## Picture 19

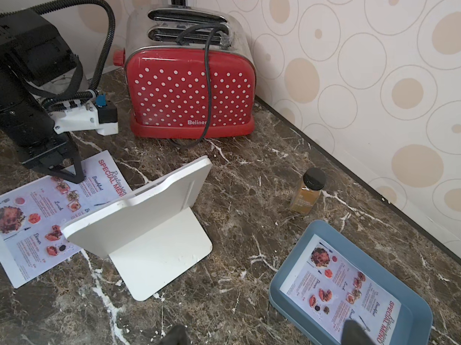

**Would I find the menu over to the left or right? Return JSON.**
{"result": "left"}

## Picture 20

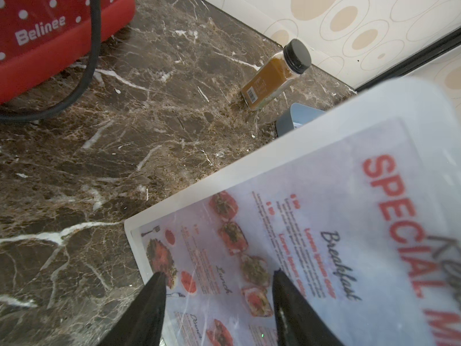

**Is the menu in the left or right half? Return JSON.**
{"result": "right"}

